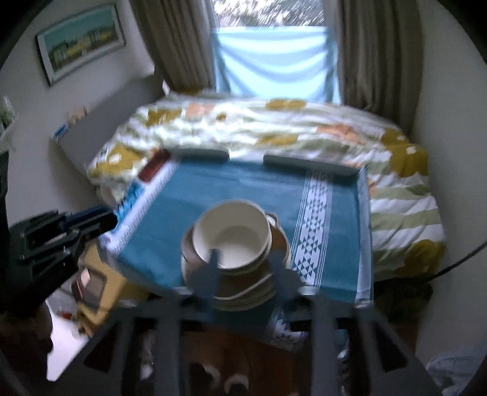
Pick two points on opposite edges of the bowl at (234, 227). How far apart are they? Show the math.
True size ≈ 11.4 cm
Edges: (195, 250), (268, 221)
Apparent size = √((268 - 195)² + (250 - 221)²) = 79 px
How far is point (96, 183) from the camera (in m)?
0.803
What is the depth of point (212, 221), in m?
0.300
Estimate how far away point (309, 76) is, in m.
1.147
